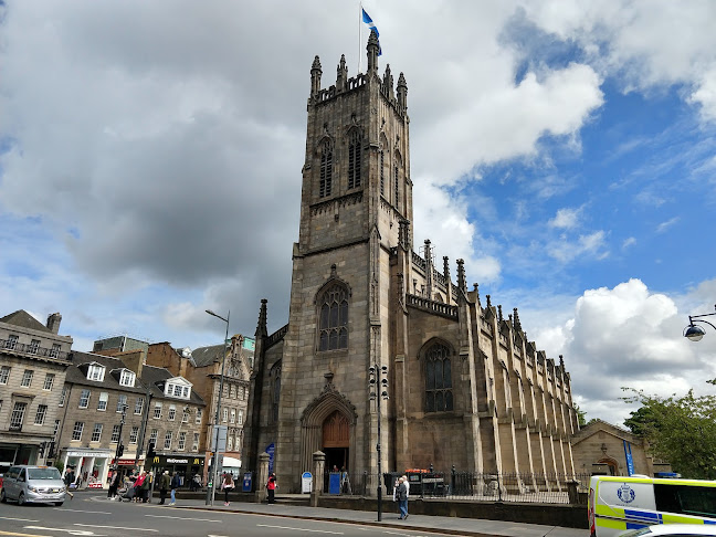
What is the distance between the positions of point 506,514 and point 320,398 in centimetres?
1348

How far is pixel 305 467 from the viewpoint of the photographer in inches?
1155

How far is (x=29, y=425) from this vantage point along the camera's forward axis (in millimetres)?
41562

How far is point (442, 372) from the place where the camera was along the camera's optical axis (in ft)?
96.1

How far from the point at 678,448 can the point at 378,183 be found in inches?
897

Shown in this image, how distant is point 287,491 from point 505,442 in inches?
504

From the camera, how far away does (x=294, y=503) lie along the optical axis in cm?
2466

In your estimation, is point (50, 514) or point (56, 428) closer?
point (50, 514)

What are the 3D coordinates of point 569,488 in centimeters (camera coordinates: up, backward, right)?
(-785, -1823, 754)

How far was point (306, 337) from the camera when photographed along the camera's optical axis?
32344 millimetres

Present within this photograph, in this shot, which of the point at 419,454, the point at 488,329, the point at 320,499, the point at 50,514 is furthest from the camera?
the point at 488,329

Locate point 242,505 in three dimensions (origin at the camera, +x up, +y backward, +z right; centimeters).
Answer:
(-1105, -2386, -538)

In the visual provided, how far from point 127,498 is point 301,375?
11.6 metres

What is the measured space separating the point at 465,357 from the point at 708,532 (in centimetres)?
2213

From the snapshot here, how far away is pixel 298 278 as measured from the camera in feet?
112

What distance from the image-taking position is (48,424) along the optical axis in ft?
141

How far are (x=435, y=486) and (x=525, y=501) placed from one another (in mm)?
5492

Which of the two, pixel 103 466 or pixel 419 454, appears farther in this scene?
pixel 103 466

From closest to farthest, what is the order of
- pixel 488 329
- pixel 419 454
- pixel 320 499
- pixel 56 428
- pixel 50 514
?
pixel 50 514 < pixel 320 499 < pixel 419 454 < pixel 488 329 < pixel 56 428

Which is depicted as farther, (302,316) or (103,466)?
(103,466)

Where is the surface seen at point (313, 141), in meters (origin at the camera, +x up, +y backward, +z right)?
(9.36, -37.88, -3.31)

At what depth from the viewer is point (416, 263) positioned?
3612cm

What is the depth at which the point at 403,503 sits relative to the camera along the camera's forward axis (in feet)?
63.2
